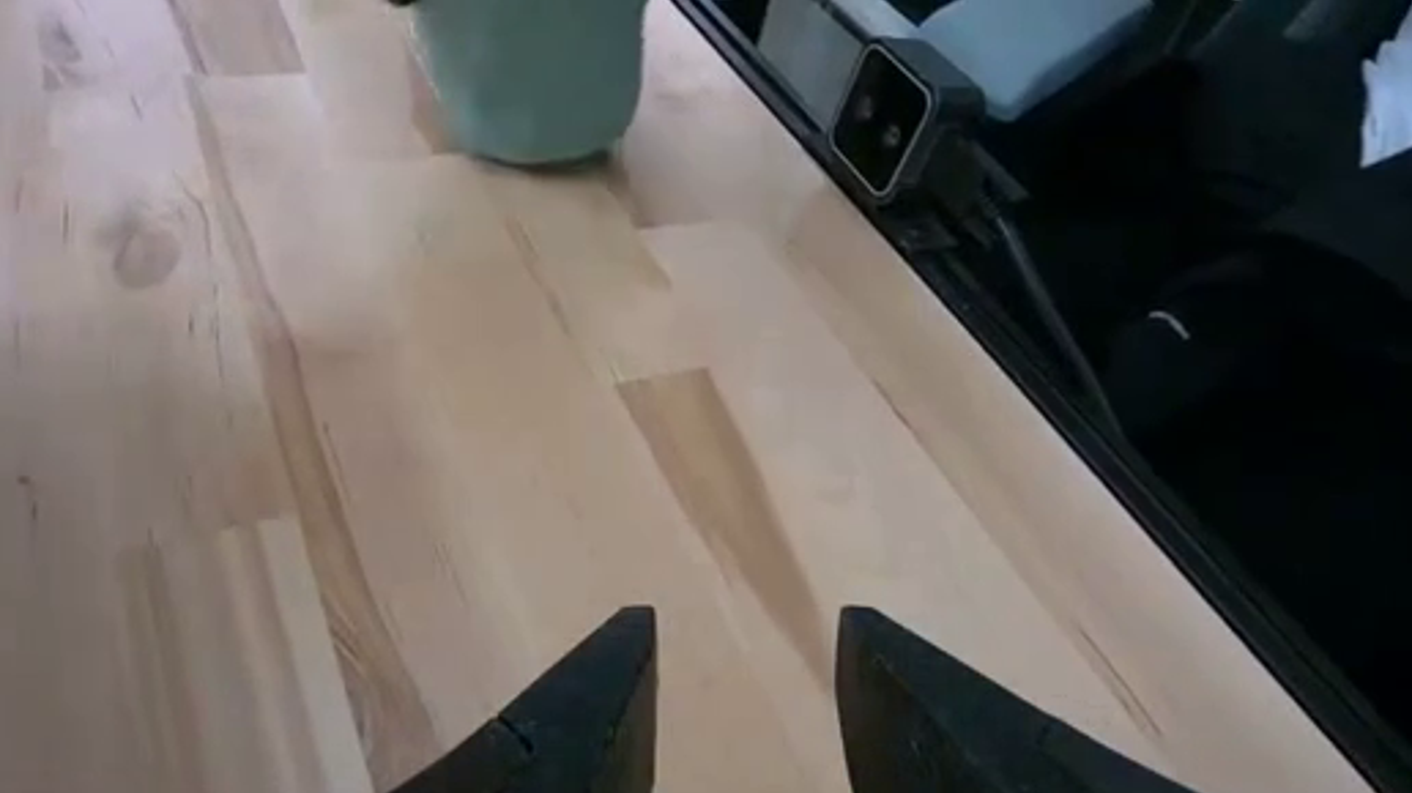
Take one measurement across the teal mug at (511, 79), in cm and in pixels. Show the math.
Actual size ≈ 7.3 cm
Opposite edges: (430, 79), (638, 79)
Apparent size = 638 - 430 = 208 px
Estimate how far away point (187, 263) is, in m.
0.27
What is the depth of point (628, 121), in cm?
32.0
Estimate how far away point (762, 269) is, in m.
0.32
